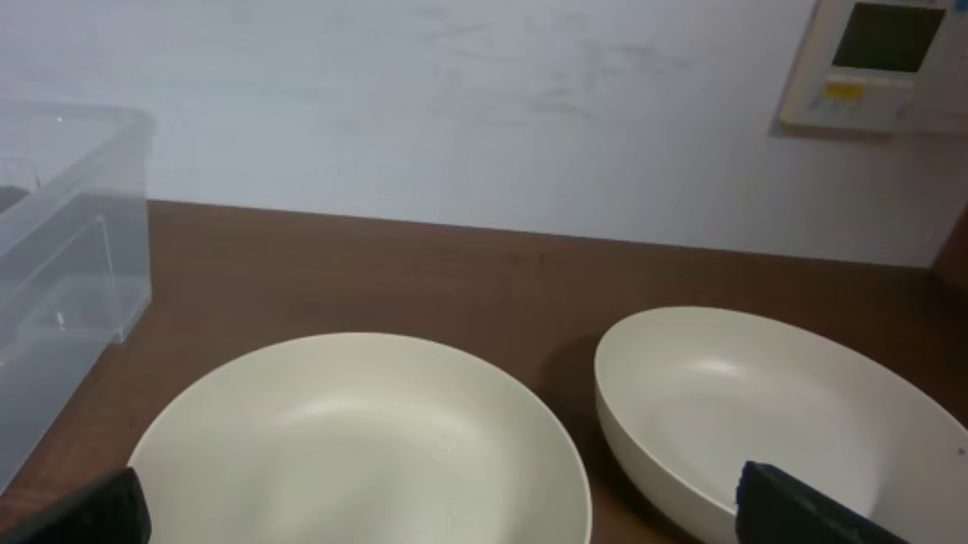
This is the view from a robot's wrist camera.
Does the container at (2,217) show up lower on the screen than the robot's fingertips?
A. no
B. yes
A
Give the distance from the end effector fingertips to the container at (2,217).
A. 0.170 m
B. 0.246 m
B
